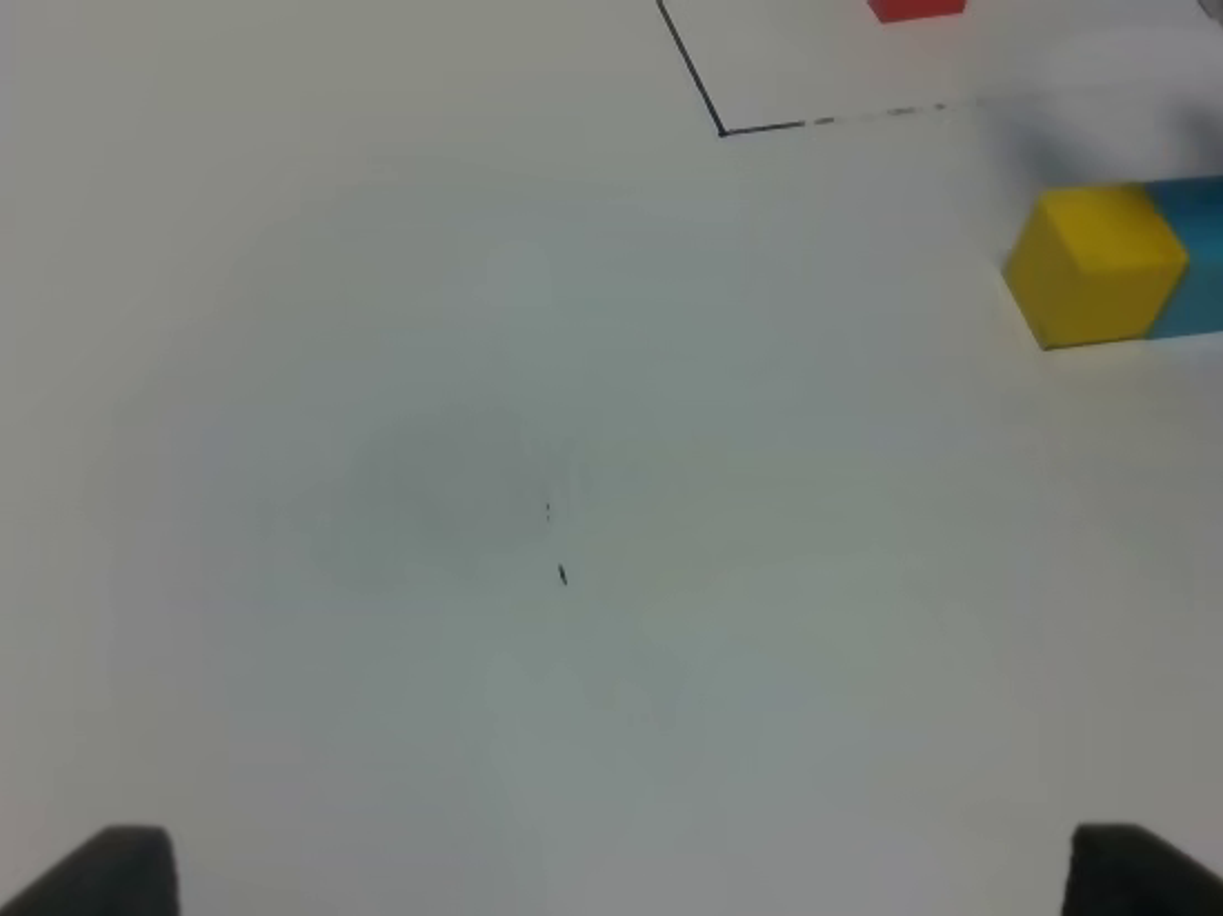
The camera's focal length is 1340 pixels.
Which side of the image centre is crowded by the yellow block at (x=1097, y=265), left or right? right
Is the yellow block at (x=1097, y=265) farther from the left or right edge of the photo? left
